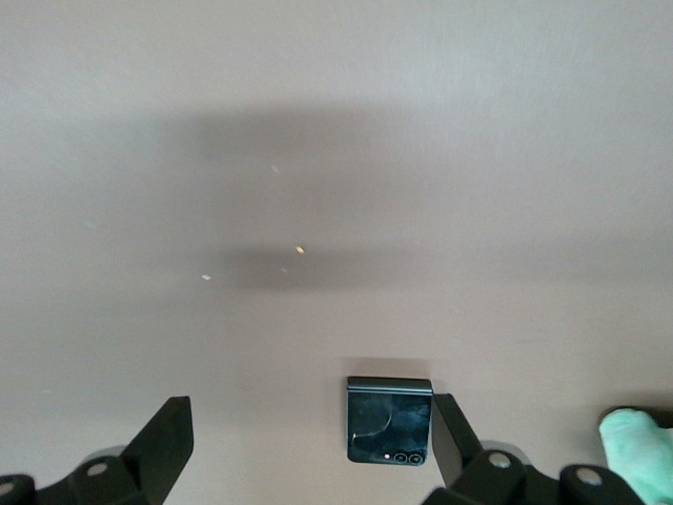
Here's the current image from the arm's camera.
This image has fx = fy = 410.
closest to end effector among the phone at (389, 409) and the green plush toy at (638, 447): The phone
